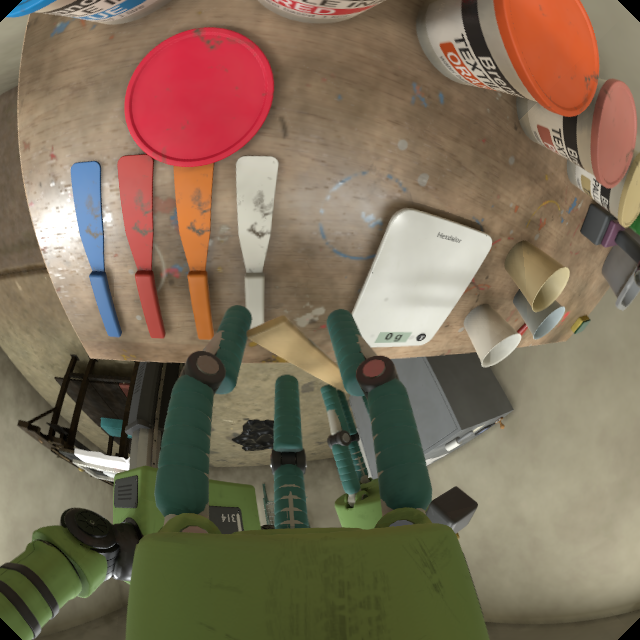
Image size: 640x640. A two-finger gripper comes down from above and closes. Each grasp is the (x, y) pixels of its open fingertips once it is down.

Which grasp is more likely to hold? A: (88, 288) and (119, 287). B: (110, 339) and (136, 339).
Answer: A

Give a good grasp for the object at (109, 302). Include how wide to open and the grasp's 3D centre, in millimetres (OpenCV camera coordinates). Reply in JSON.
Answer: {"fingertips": [[92, 298], [120, 300]], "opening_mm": 43, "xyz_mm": [-262, -25, 248]}

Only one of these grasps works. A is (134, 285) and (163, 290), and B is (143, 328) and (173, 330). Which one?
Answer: A

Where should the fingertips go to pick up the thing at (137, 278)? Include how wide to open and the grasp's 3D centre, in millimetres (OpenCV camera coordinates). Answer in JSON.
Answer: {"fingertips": [[135, 299], [167, 300]], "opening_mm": 43, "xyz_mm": [-200, -23, 268]}

